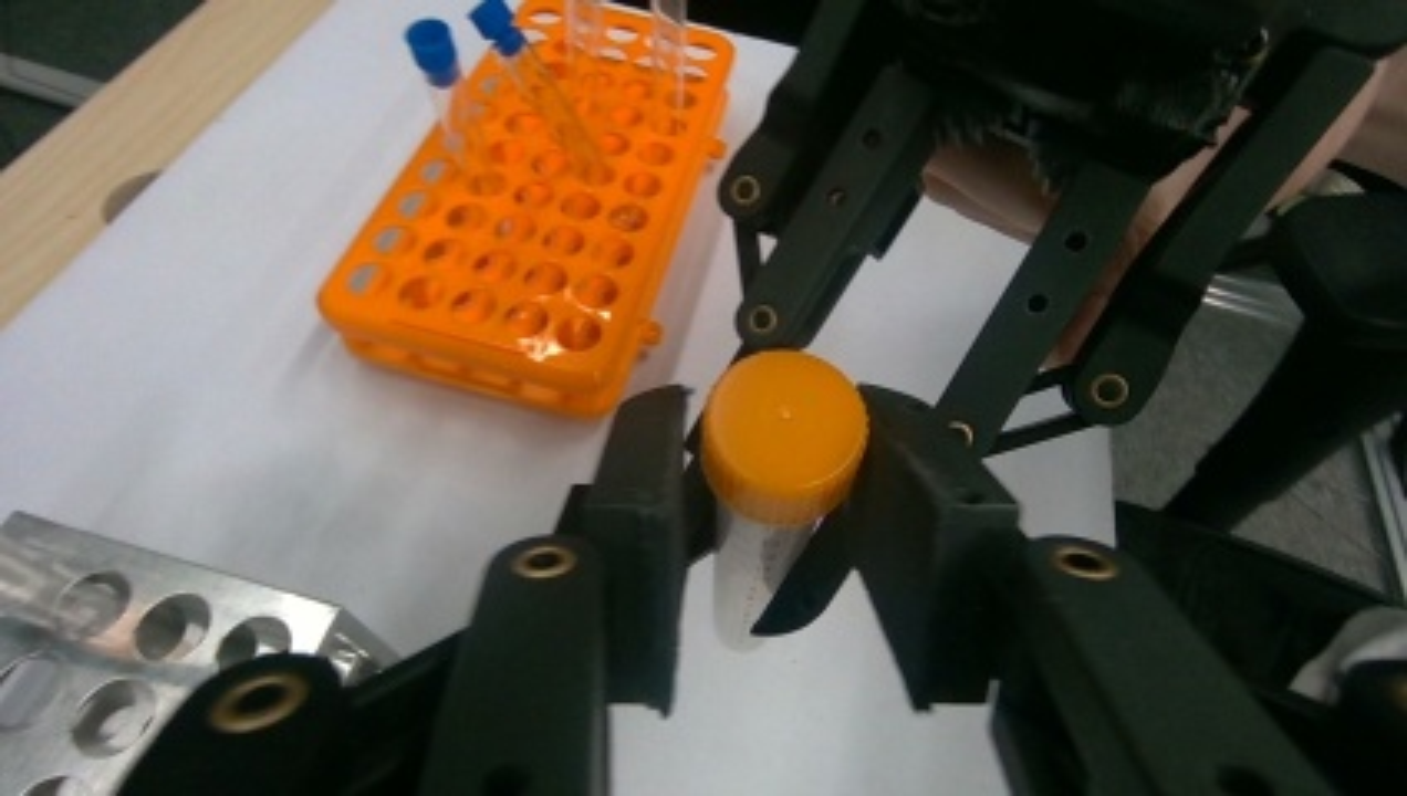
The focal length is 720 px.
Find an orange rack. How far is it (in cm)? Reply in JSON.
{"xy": [489, 286], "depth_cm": 29.5}
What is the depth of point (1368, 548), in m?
1.138
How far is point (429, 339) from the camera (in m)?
0.283
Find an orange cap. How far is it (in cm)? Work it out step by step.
Location: (784, 412)
Edge pixels: (750, 515), (812, 361)
Apparent span = sqrt((812 - 750)^2 + (515 - 361)^2) = 166 px
Real span ≈ 2.2 cm
Depth = focal length * real span / apparent span = 720 * 2.2 / 166 = 9.5 cm
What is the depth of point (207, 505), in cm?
28.5
